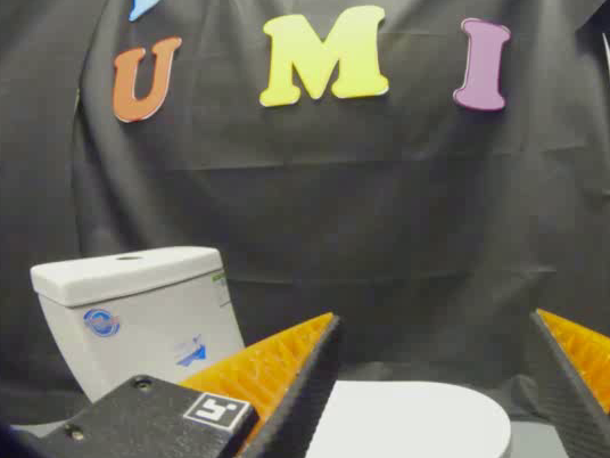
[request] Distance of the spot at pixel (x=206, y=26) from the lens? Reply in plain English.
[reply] The spot at pixel (x=206, y=26) has a depth from the camera of 101.2 cm.
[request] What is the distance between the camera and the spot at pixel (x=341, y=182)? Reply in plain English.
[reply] The spot at pixel (x=341, y=182) has a depth from the camera of 104.9 cm.
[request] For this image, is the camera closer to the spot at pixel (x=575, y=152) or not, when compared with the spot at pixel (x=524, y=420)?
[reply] Yes
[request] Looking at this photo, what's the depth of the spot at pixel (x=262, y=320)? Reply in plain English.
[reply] The distance from the camera to the spot at pixel (x=262, y=320) is 125.7 cm.
